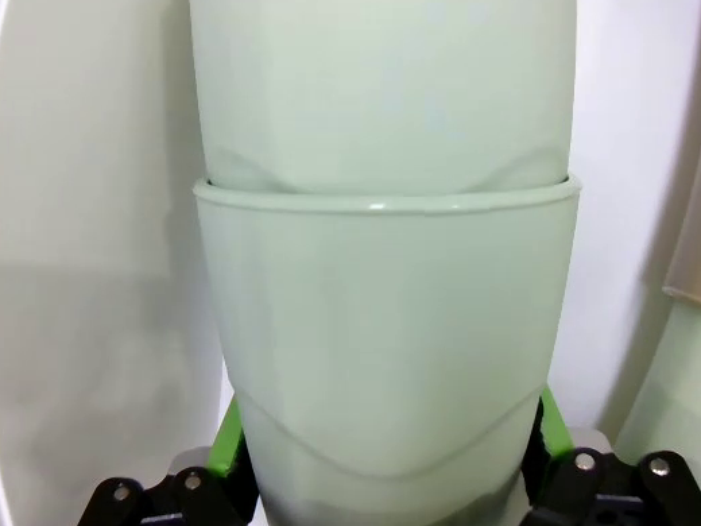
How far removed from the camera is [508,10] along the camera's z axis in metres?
0.060

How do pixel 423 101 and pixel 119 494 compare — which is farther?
pixel 119 494

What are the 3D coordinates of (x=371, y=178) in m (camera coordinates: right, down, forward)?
(0.003, -0.012, 0.067)

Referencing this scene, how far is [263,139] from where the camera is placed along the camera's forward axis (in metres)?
0.071

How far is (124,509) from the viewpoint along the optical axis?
0.277ft

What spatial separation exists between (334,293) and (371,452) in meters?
0.032

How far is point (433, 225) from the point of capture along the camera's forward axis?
0.218 feet

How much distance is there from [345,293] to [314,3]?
0.136 ft

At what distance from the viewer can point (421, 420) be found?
0.262ft

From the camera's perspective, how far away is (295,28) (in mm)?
63

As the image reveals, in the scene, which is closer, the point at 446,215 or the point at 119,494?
the point at 446,215

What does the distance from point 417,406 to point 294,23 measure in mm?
62

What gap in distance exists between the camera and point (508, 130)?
6.6 cm

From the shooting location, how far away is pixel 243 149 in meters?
0.074

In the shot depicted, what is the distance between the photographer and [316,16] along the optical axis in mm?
61

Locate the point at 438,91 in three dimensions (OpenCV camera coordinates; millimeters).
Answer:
(12, -23, 62)

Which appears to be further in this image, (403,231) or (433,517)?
(433,517)

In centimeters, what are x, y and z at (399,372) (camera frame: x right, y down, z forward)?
(0.8, 1.7, 7.6)

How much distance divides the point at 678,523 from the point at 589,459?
0.088 feet
